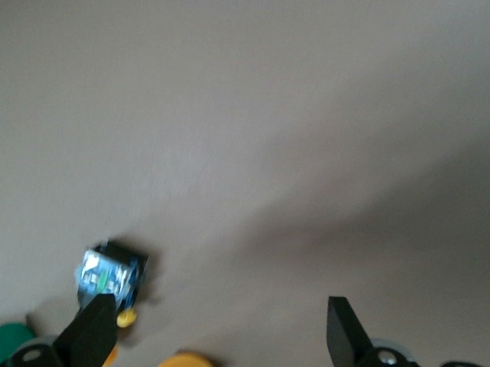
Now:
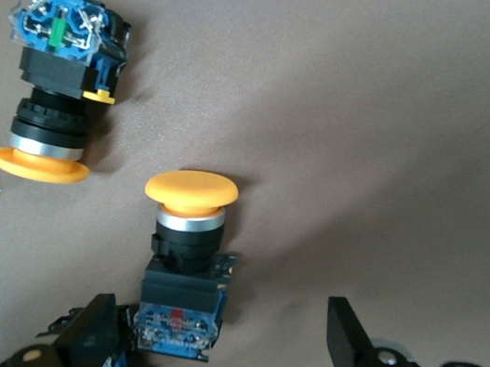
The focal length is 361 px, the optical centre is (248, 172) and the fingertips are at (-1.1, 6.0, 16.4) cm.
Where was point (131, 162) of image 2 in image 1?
[147, 343]
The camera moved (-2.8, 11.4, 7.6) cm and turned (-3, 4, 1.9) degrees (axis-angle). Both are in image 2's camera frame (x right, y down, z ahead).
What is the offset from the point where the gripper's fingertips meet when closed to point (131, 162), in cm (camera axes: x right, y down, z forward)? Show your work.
Match in image 1: (147, 343)
Lens distortion: small
Corrected for the turn = (147, 343) rotated by (3, -4, -1.9) degrees = (127, 327)
Disparity in y = 327 - 162 = 165 px
Pixels from centre = 327 - 172 = 155 px
Depth = (focal length × move down - pixels from centre × move ahead) / disparity = (361 × 11.4 - 155 × 7.6) / 165 = (4115.4 - 1178) / 165 = 2937.4 / 165 = 17.8 cm
Right of the camera = (x - centre x) × depth / focal length = (131 - 248) × 17.8 / 361 = -5.8 cm
Down from the camera = (y - centre y) × depth / focal length = (162 - 172) × 17.8 / 361 = -0.5 cm
From the fingertips = (right, down, depth) - fingertips = (-5.8, -0.5, 17.8) - (-1.1, 6.0, 16.4) = (-4.7, -6.5, 1.4) cm
Would closing now pinch that exact spot? no
